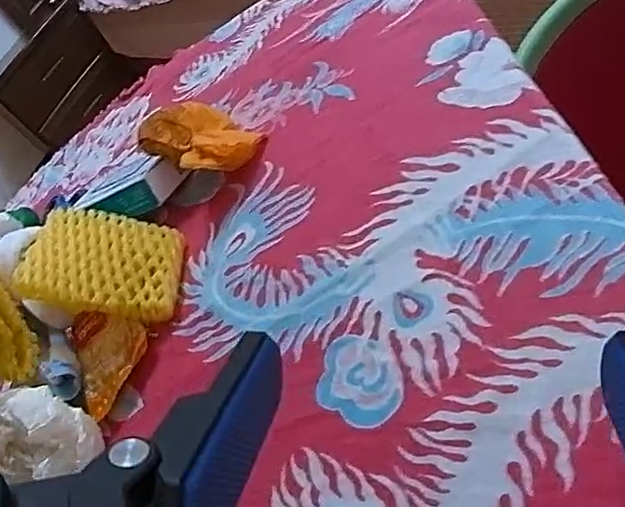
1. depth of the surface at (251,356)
about 11.3 centimetres
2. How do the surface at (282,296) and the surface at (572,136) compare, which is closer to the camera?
the surface at (572,136)
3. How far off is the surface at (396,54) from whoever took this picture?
about 28.9 centimetres
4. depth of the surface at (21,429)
about 22.4 centimetres
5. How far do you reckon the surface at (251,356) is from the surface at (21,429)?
about 17.4 centimetres
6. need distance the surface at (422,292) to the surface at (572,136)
about 8.0 centimetres
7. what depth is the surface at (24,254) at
about 25.6 centimetres
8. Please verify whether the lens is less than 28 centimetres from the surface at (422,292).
yes
